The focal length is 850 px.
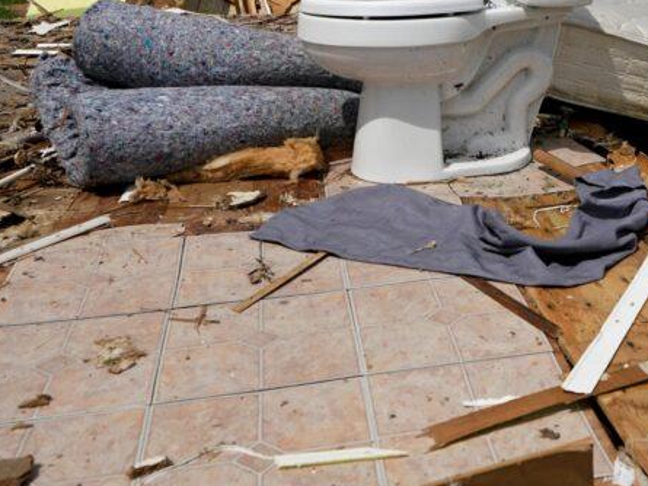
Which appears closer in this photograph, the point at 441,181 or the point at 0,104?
the point at 441,181

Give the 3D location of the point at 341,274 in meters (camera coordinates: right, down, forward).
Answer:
(0.06, 0.08, 2.39)

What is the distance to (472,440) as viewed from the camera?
1.71 meters

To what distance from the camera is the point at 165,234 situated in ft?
8.80

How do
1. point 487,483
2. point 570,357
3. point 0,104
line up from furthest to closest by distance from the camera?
point 0,104, point 570,357, point 487,483

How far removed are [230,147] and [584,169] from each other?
1.25 m

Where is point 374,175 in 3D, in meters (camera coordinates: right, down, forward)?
(0.18, -0.23, 2.93)

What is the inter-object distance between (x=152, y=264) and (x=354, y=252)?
54 cm

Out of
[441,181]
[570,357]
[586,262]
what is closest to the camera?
[570,357]

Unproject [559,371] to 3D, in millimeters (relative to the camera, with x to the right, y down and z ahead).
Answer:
(529, 293, 1884)

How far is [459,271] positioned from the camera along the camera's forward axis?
232cm

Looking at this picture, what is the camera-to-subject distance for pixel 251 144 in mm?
3136

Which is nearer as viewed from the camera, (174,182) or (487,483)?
(487,483)

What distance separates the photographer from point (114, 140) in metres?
2.95

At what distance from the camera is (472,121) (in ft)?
9.75

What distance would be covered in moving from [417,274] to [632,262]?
0.62 metres

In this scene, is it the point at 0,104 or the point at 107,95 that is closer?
the point at 107,95

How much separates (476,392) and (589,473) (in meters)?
0.40

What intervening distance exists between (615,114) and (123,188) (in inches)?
72.3

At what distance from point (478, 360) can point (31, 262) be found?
128cm

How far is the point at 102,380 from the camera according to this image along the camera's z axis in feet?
6.60

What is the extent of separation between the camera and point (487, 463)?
5.40ft

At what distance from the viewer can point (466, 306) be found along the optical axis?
218cm
